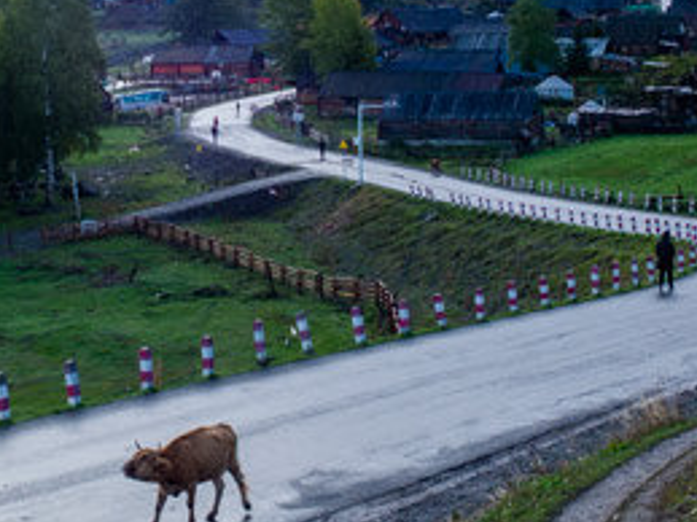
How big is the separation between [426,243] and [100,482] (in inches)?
1661

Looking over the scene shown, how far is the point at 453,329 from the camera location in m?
34.6

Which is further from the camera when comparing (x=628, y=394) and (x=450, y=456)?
(x=628, y=394)

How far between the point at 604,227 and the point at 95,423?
35079 millimetres

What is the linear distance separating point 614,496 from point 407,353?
492 inches

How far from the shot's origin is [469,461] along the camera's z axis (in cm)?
2264

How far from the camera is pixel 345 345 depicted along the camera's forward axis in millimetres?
36817

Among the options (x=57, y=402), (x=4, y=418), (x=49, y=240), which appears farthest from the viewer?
(x=49, y=240)

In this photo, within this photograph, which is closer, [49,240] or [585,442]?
[585,442]

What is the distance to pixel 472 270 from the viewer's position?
5712cm

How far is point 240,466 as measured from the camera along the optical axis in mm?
21515

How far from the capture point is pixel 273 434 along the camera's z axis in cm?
2432

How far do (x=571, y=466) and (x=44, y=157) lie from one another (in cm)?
5994

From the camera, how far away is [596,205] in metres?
67.3

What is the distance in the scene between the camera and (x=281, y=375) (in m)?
29.1

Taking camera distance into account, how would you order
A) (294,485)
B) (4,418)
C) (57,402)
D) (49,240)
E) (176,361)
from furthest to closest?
(49,240) > (176,361) > (57,402) > (4,418) > (294,485)

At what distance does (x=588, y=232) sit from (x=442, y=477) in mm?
35161

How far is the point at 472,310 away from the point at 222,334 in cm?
1115

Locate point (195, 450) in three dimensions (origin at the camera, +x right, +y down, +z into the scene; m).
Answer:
(-2.10, 2.57, 19.42)

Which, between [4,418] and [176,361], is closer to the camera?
[4,418]

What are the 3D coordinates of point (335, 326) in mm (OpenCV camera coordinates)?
(-444, 1967, 43201)

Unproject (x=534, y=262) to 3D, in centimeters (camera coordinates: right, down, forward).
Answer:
(703, -1, 5491)

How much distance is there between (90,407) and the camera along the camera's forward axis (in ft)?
87.0
